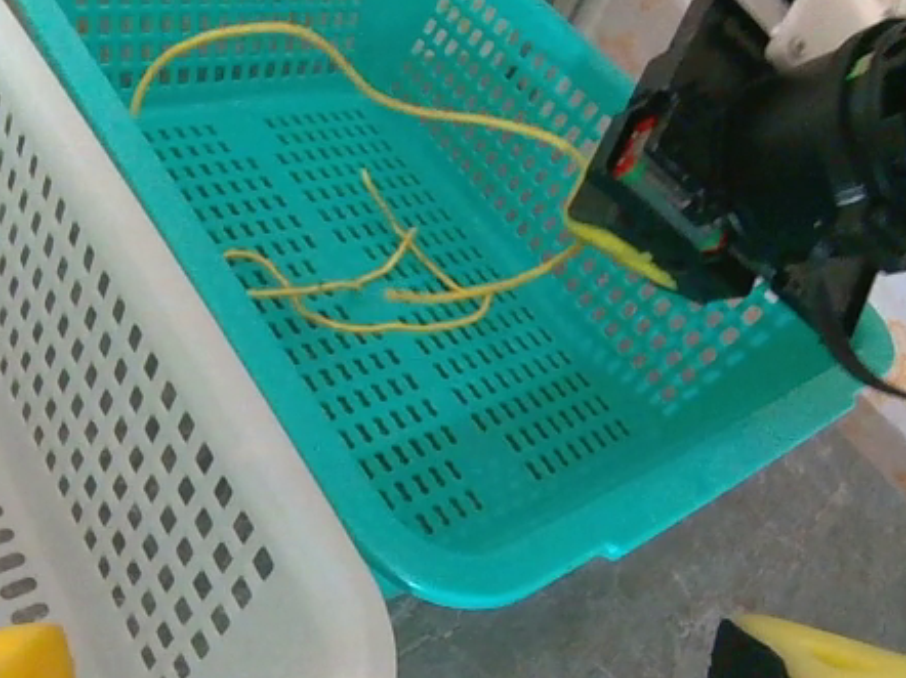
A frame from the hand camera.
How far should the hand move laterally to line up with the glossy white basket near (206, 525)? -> Left 47 millimeters
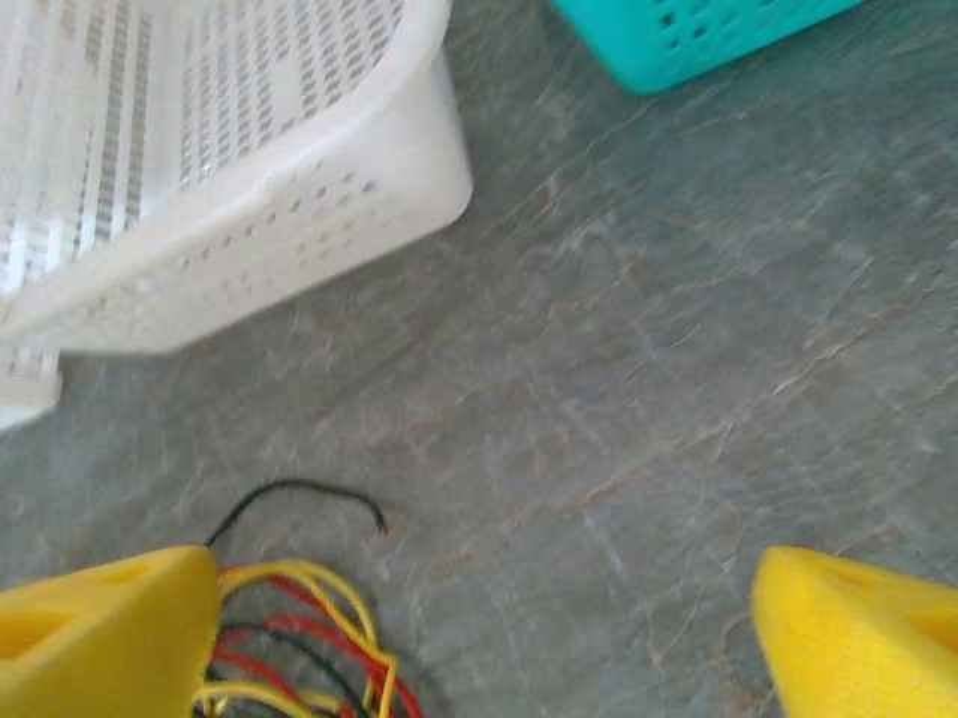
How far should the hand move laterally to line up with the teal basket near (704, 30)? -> Right 75 millimeters
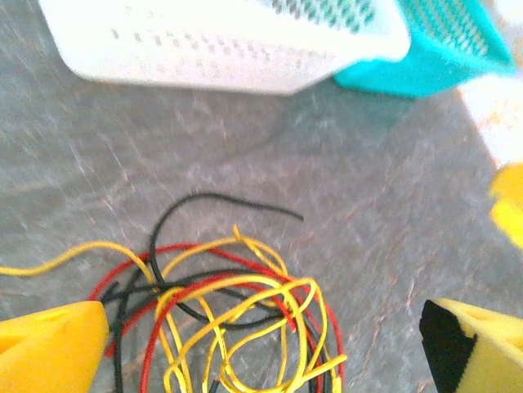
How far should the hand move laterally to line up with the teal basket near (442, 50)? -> Right 157 millimeters
